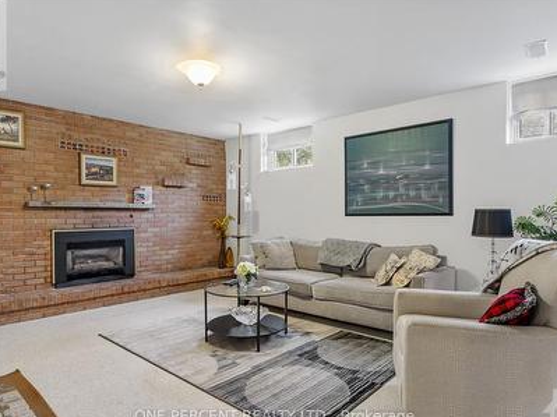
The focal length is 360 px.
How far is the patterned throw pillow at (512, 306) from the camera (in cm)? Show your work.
Endpoints: (480, 322), (538, 296)
Physical size ≈ 31.0 cm
Size in the image = sqrt((538 - 480)^2 + (322 - 296)^2) = 64 px
Distance = focal length * physical size / size in the image = 360 * 31.0 / 64 = 174.4 cm
